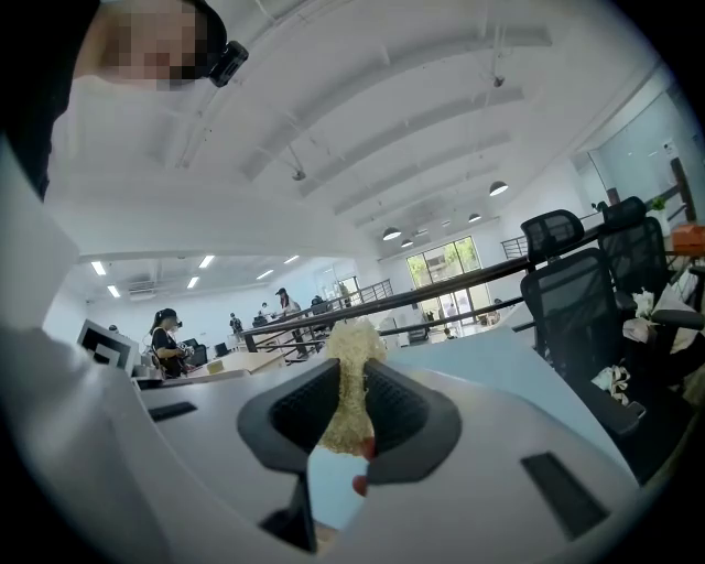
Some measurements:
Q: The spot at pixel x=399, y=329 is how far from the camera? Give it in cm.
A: 105.2cm, roughly.
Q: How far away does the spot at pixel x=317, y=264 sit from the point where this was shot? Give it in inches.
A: Roughly 238.6in from the viewpoint.
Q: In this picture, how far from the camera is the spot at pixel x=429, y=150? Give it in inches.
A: It's 127.1in away.
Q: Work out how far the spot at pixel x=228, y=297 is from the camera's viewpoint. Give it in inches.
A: Approximately 202.4in.
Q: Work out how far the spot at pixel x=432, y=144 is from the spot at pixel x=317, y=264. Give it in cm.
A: The distance is about 512.1cm.
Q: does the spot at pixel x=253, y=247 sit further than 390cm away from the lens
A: no
